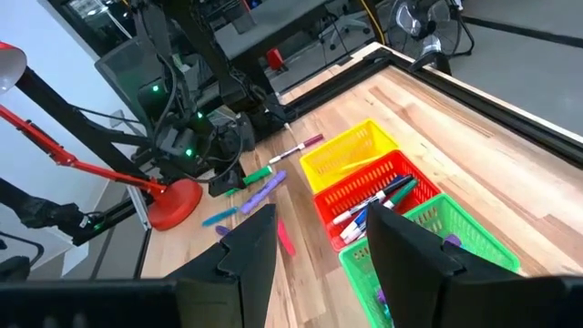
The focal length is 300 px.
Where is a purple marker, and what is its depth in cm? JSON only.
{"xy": [258, 197], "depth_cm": 59.8}
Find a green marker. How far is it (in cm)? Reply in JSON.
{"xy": [266, 169], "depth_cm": 65.5}
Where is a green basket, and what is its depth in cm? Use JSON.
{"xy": [442, 217], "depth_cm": 36.8}
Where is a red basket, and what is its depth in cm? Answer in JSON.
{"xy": [359, 186], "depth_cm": 46.1}
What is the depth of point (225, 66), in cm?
65.9
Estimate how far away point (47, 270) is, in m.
2.774
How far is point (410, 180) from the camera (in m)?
0.413
